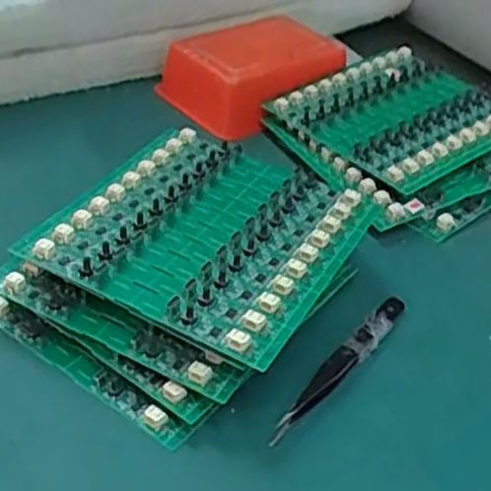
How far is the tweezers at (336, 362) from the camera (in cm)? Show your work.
Edges: (404, 303), (268, 444)
True size across the view ~ 9.6 cm
Size in the image = sqrt((404 - 268)**2 + (444 - 303)**2) = 196 px
Focal length ~ 750 px
Depth = focal length * true size / size in the image = 750 * 9.6 / 196 = 36.7 cm
